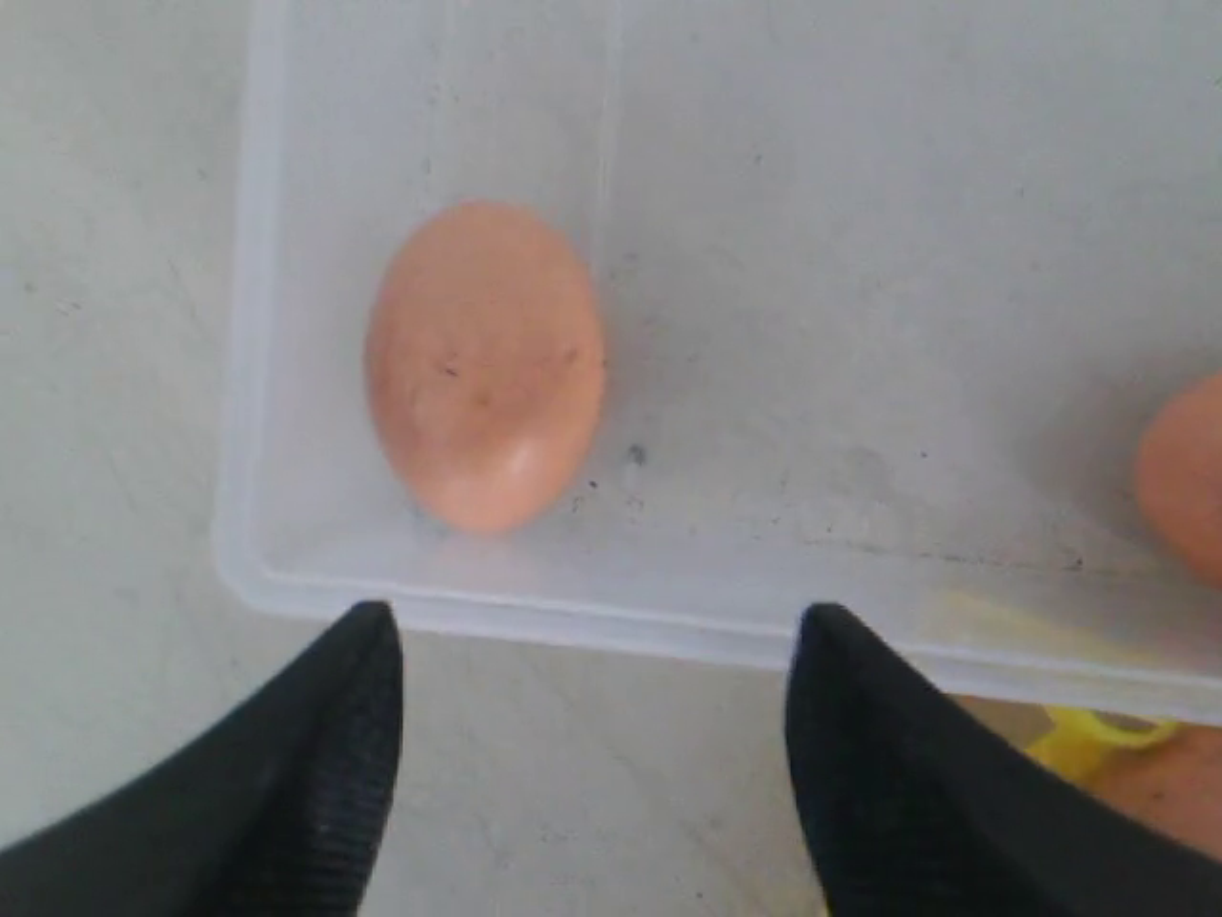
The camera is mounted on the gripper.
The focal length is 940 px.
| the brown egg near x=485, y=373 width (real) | 39 mm |
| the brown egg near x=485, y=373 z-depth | 149 mm |
